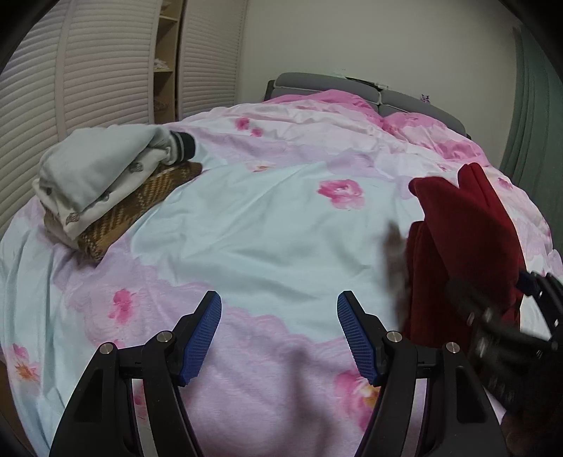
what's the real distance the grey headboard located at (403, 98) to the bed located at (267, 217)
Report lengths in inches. 75.9 in
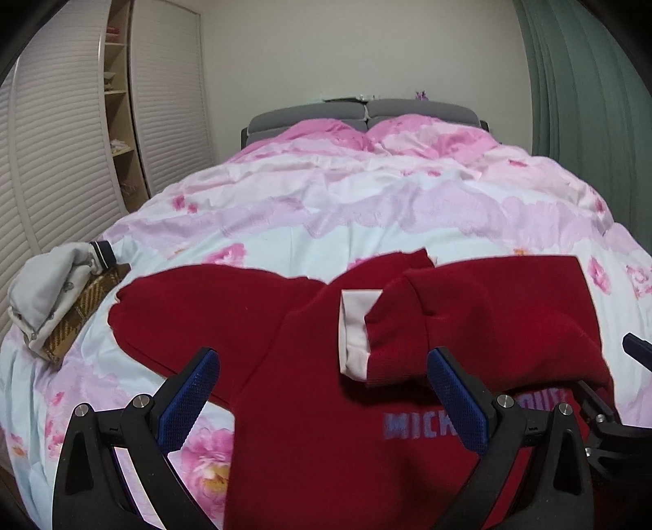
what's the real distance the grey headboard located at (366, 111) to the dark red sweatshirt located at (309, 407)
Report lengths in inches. 74.8 in
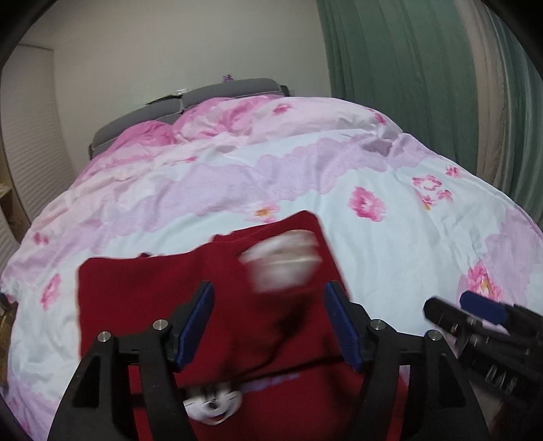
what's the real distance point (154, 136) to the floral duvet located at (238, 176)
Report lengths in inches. 34.6 in
